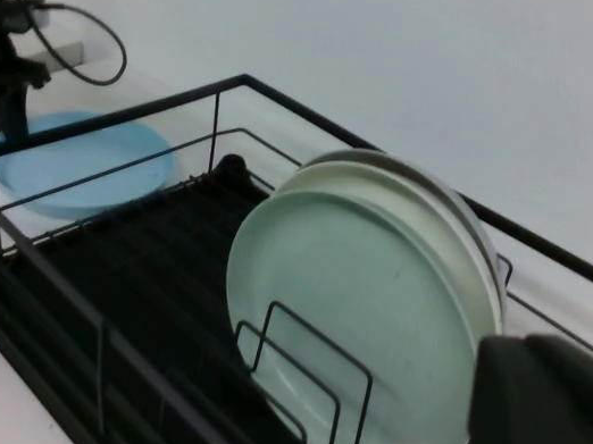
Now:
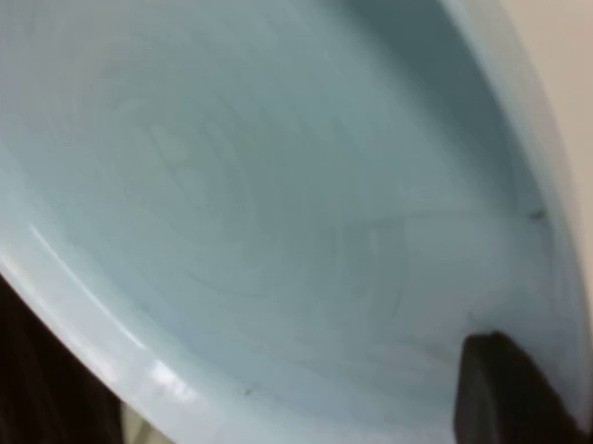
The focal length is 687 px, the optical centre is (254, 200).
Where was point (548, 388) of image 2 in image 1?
on the gripper
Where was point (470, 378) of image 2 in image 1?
on the gripper
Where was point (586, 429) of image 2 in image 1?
on the gripper
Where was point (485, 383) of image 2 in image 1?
on the gripper
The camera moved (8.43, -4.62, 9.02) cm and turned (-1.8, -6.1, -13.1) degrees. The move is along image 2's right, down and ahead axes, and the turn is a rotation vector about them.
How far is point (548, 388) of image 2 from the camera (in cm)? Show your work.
Match in image 1: it moves with the camera, so can't triangulate
Estimated depth ≈ 9.5 cm
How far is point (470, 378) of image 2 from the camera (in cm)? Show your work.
Match in image 1: it moves with the camera, so can't triangulate
Estimated depth ≈ 10.9 cm
